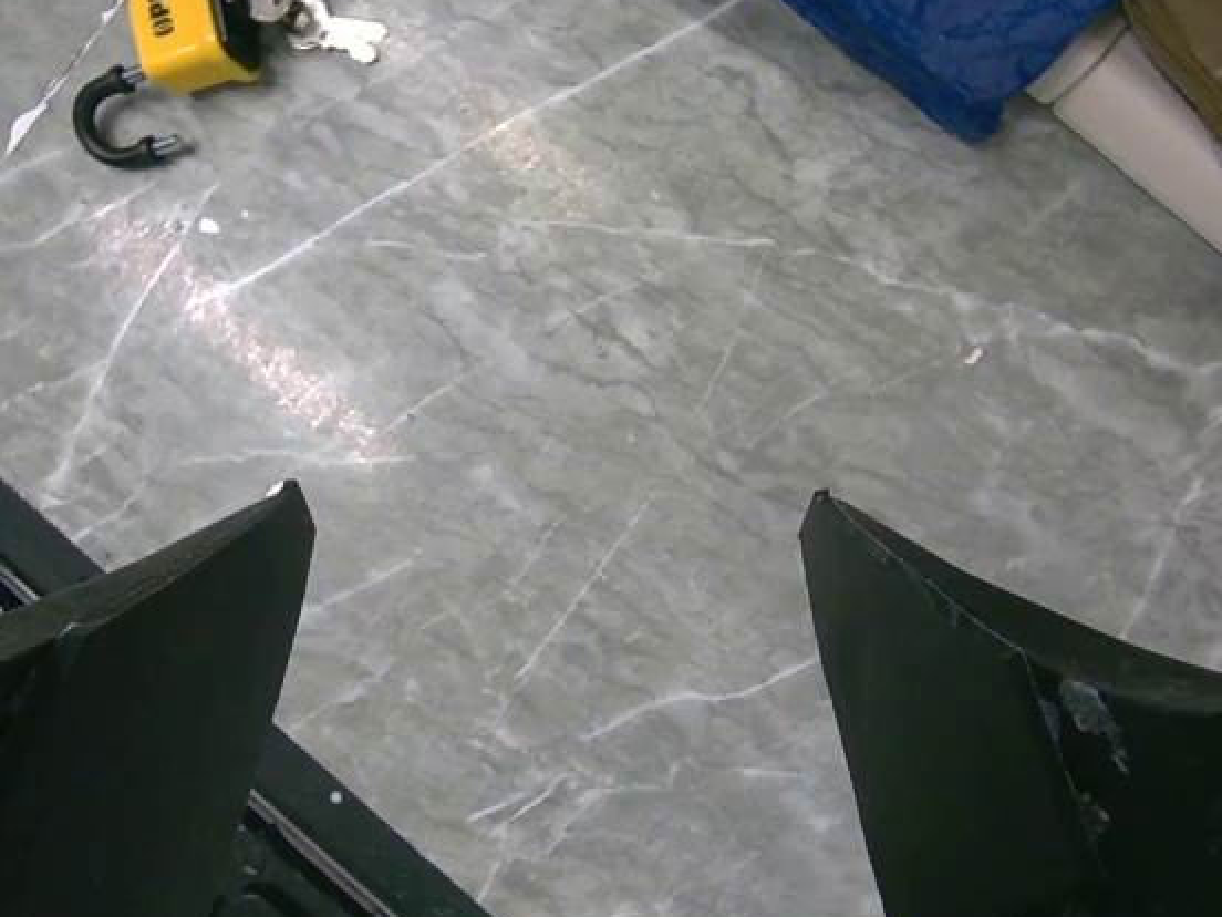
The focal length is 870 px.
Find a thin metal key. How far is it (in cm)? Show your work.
Location: (317, 27)
Endpoints: (290, 14), (377, 52)
Size in the image = √((377 - 290)² + (52 - 14)²) = 95 px
Real size ≈ 3.7 cm
Depth = focal length · real size / size in the image = 870 · 3.7 / 95 = 33.9 cm
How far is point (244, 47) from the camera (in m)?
0.316
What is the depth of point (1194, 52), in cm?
26.7
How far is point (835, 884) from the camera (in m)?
0.322
